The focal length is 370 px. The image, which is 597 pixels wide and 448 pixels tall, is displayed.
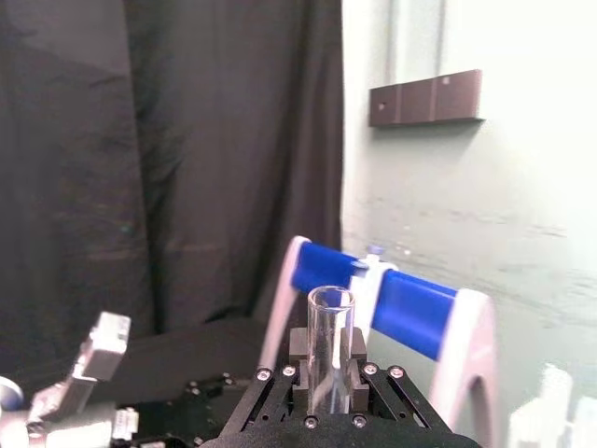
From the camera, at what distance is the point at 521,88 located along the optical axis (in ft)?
2.087

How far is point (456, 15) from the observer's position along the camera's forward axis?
0.706 m

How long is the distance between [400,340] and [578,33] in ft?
1.851

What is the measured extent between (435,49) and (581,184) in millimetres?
381

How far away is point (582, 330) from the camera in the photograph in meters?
0.599

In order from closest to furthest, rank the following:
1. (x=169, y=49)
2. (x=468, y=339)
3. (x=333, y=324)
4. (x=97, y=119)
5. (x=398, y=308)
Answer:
(x=333, y=324)
(x=468, y=339)
(x=398, y=308)
(x=97, y=119)
(x=169, y=49)

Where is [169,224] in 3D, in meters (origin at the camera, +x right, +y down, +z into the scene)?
(-0.274, -0.001, 0.781)

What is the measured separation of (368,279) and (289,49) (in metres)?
0.641

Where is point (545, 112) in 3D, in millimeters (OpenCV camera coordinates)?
(417, -190, 614)

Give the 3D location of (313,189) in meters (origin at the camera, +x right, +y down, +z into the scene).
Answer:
(0.040, -0.090, 0.926)

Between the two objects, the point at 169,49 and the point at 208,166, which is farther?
the point at 208,166

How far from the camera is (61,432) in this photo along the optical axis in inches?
13.35

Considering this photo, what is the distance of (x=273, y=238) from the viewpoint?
92.0cm

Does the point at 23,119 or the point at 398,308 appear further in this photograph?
the point at 23,119

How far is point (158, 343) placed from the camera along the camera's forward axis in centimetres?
76.9

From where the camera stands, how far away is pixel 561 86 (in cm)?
59.3

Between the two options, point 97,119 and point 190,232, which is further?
point 190,232

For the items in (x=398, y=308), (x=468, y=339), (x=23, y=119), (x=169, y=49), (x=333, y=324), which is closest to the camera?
(x=333, y=324)

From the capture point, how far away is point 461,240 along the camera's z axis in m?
0.754

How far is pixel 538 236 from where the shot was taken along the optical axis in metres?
0.639

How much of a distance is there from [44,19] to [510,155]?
0.822 meters

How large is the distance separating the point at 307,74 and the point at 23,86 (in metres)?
0.555

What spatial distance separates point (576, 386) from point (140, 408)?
67.9 cm
